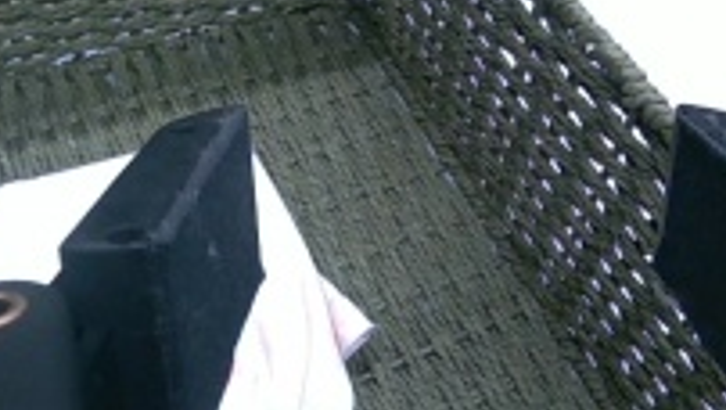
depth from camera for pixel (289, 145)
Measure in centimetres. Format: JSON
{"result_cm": 33.5}
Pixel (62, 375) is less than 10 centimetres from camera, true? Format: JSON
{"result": true}
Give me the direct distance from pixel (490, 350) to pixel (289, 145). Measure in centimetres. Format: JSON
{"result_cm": 12.2}
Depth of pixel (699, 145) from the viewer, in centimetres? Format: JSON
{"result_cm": 9.8}
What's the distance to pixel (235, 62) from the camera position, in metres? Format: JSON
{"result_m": 0.361}
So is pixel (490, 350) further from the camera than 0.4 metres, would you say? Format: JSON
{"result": false}
